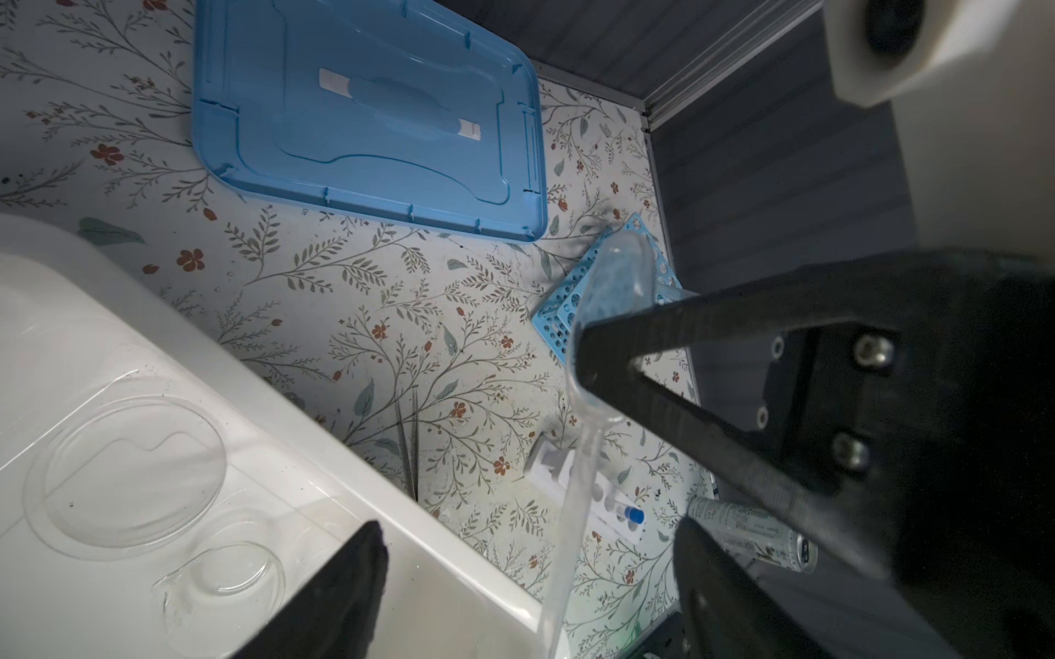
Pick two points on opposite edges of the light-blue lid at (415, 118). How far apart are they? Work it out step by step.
Physical size: about 35.2 cm
Edges: (193, 112), (540, 122)
Size in pixels = sqrt((540 - 193)^2 + (122 - 112)^2) = 347 px
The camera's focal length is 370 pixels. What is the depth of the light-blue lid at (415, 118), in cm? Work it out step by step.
Distance = focal length * physical size / size in pixels = 370 * 35.2 / 347 = 37.5 cm
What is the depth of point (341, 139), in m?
0.35
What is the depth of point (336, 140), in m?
0.34
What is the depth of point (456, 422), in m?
0.38
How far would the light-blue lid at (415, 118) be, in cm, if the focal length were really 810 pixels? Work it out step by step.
Distance = focal length * physical size / size in pixels = 810 * 35.2 / 347 = 82.2 cm
